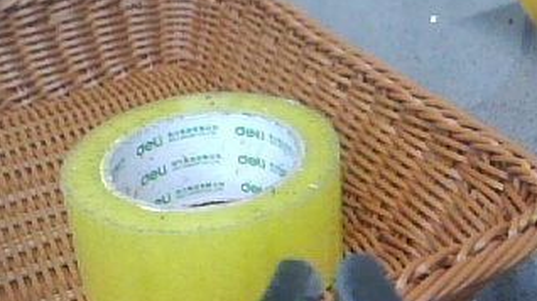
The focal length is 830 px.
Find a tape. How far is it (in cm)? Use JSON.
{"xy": [191, 191], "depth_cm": 37.0}
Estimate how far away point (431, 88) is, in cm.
51.6
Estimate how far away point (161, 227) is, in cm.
28.6
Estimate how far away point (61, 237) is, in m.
0.37
